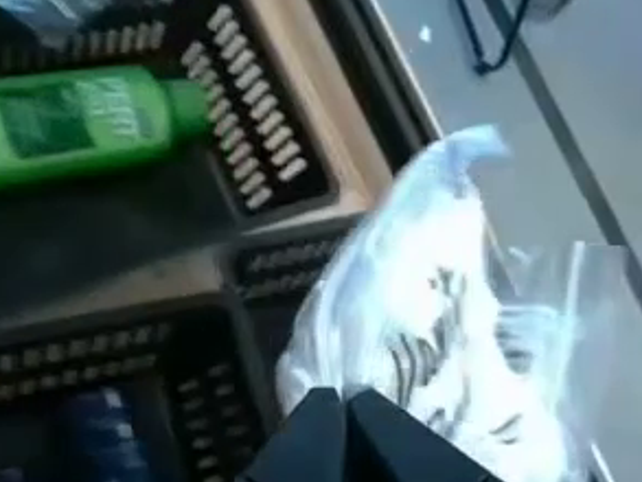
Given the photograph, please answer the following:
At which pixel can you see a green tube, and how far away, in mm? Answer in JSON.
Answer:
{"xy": [53, 125], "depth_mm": 249}

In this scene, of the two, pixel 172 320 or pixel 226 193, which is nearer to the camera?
pixel 172 320

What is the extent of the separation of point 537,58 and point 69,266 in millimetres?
1791

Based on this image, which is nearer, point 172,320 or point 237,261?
point 172,320

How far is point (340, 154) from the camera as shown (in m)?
0.334

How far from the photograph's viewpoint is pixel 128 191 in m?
0.277

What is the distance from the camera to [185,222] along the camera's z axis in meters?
0.281

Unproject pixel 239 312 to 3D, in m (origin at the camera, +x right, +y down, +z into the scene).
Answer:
(-0.026, 0.023, 0.224)

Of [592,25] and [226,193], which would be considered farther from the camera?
[592,25]

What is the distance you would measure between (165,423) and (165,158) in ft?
0.338

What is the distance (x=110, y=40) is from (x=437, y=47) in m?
1.496

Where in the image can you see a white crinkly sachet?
(437, 325)

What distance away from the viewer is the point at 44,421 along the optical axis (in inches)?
9.09

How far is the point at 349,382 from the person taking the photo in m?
0.152

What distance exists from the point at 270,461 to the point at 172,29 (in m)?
0.253

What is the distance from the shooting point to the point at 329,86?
13.70 inches

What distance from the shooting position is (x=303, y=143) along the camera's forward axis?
10.67 inches

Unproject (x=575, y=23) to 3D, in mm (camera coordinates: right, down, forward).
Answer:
(681, -584, 2001)

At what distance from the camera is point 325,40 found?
35.7 centimetres
